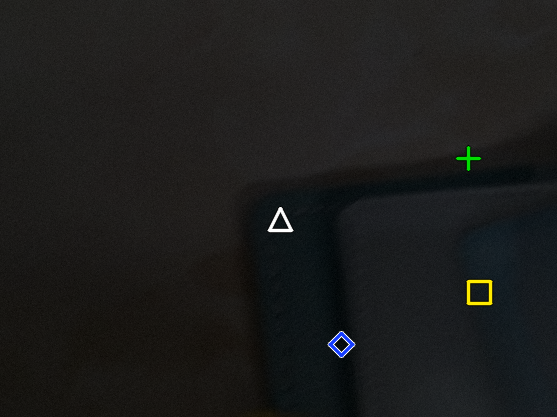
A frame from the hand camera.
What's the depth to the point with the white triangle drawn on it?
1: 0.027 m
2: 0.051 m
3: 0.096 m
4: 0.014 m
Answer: 3
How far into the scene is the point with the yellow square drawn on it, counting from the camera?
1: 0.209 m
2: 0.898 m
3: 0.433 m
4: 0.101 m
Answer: 4
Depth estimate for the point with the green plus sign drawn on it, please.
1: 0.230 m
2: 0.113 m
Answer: 2
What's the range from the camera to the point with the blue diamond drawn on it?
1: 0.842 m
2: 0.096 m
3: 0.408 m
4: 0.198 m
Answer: 2
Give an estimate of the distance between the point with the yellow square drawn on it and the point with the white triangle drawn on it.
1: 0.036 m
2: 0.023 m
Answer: 1
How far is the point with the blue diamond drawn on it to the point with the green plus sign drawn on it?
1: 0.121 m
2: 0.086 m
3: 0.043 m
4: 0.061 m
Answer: 3
